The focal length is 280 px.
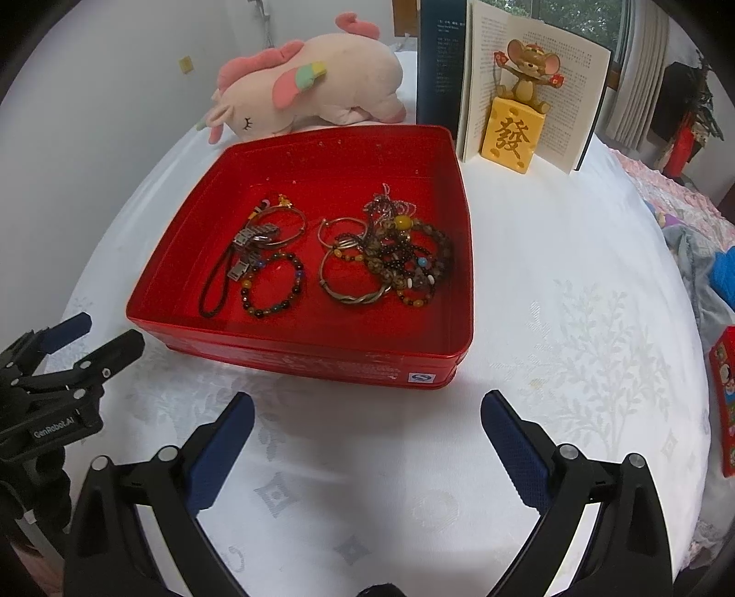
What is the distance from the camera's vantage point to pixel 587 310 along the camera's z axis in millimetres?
192

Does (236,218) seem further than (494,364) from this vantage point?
Yes

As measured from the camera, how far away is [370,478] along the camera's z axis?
16.0 centimetres

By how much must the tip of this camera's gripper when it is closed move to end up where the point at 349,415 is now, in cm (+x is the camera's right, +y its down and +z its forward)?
(-1.3, 3.3, 5.2)

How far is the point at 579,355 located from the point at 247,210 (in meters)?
0.365

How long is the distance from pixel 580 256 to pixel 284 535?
350 millimetres

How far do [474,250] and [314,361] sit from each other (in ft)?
0.556

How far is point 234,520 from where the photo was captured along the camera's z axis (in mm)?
149

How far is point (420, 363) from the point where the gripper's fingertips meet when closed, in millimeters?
28

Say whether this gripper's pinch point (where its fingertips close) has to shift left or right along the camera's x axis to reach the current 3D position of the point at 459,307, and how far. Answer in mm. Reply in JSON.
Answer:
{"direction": "right", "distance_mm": 54}

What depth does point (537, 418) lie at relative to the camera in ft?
0.531

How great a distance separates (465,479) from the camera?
151mm

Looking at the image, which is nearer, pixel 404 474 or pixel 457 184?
pixel 404 474

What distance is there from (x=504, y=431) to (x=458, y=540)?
0.115 m

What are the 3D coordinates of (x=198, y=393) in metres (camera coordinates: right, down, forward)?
(-0.141, 0.067, 0.198)

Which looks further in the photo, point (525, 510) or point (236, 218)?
point (236, 218)

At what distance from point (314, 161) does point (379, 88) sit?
6.43 inches

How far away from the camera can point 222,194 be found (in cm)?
27.1

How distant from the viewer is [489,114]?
26.4 cm

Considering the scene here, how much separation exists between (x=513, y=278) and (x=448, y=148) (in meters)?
0.130

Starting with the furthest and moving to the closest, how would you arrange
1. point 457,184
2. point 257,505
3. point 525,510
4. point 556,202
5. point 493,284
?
point 556,202, point 493,284, point 457,184, point 257,505, point 525,510

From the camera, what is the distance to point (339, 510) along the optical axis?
151 millimetres

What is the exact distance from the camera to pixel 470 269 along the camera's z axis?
14.3cm

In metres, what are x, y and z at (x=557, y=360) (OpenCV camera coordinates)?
(0.145, 0.036, 0.178)

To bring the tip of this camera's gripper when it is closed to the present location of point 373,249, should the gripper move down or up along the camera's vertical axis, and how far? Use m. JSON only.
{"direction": "up", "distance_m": 0.088}

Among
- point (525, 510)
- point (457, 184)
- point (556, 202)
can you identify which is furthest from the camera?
point (556, 202)

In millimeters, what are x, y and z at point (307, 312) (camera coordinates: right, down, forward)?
(-47, -1, 221)
